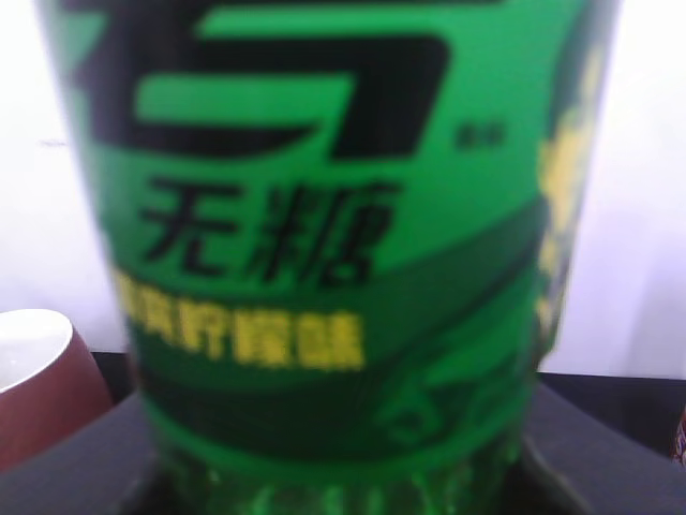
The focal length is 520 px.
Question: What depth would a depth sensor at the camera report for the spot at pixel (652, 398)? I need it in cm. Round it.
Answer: 37

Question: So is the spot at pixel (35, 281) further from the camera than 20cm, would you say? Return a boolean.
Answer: True

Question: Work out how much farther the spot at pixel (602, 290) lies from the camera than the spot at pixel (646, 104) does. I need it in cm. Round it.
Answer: 6

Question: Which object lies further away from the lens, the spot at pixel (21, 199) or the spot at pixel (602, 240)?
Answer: spot at pixel (21, 199)

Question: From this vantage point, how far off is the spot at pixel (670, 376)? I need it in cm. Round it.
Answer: 39

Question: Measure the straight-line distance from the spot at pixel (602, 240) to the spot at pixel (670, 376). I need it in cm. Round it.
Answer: 14

